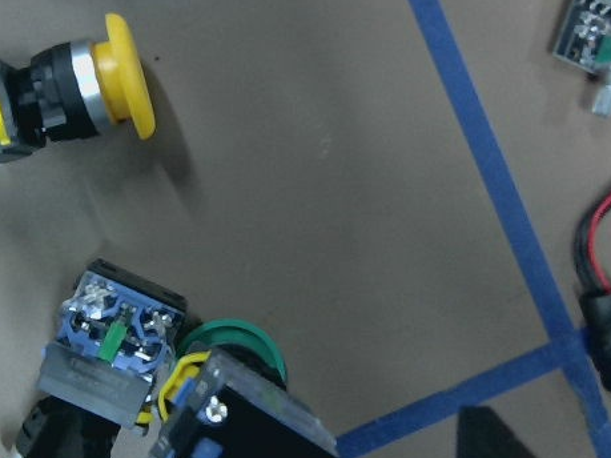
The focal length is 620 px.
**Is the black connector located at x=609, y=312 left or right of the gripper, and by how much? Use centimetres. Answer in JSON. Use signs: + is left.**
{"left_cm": -12.1}

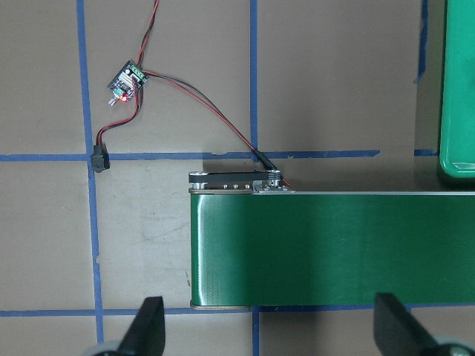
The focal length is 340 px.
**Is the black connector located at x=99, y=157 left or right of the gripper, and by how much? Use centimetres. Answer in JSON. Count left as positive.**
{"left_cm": 21.1}

